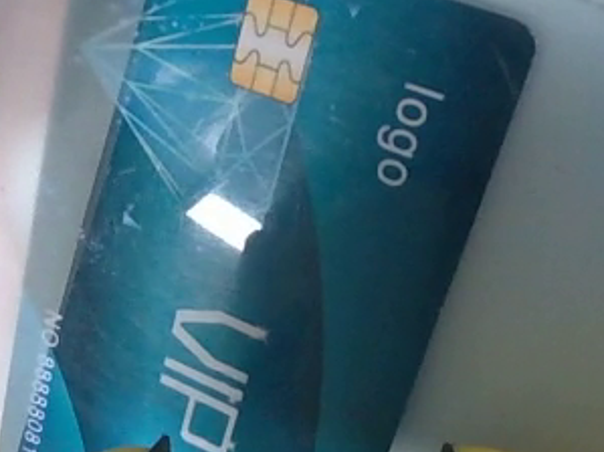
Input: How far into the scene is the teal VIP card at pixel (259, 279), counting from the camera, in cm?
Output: 10.4 centimeters
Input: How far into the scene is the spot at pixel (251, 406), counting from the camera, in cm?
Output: 10.9 centimeters
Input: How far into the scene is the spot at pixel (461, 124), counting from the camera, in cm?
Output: 9.1 centimeters
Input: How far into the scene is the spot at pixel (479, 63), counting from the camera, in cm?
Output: 8.8 centimeters
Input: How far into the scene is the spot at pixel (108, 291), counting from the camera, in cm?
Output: 11.3 centimeters
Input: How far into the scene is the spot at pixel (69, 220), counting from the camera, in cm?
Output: 11.4 centimeters
